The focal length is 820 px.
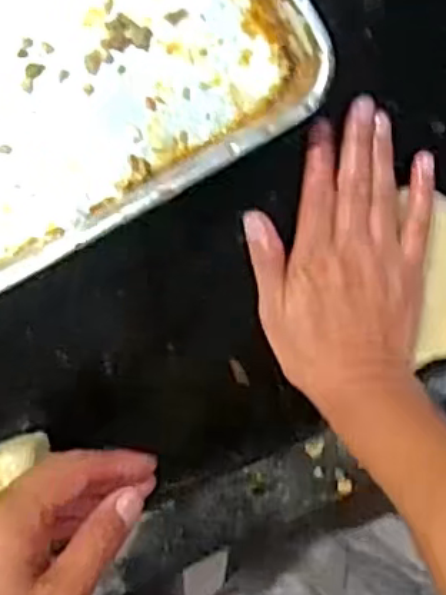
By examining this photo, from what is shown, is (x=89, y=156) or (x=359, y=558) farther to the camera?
(x=359, y=558)

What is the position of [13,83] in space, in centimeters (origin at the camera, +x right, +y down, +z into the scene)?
(-12.7, -13.0, 48.5)

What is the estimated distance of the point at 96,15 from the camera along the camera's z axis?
0.485m

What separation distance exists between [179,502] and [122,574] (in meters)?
0.062

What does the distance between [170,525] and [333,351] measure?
169 millimetres

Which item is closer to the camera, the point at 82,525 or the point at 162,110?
the point at 82,525

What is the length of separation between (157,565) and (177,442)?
8.4 centimetres

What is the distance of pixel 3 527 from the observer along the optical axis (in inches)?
13.55

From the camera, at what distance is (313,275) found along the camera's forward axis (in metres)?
0.486

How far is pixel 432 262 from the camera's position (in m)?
0.511

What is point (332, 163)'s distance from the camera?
1.620 feet

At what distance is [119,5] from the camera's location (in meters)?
0.483

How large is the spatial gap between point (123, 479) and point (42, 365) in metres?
0.157

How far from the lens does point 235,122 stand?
0.495 meters

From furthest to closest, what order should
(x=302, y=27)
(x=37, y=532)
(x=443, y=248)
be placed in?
(x=443, y=248) > (x=302, y=27) > (x=37, y=532)

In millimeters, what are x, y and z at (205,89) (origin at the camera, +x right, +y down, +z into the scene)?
(-11, -127, 494)

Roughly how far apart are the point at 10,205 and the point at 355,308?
0.216 m

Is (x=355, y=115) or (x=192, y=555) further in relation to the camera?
(x=192, y=555)

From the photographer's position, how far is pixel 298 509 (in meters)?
0.557

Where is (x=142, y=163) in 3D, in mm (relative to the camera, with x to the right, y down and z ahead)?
(-49, -81, 493)

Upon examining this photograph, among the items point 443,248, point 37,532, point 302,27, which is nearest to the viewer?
point 37,532

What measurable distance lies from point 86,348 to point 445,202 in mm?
244

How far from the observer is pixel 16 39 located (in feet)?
1.586
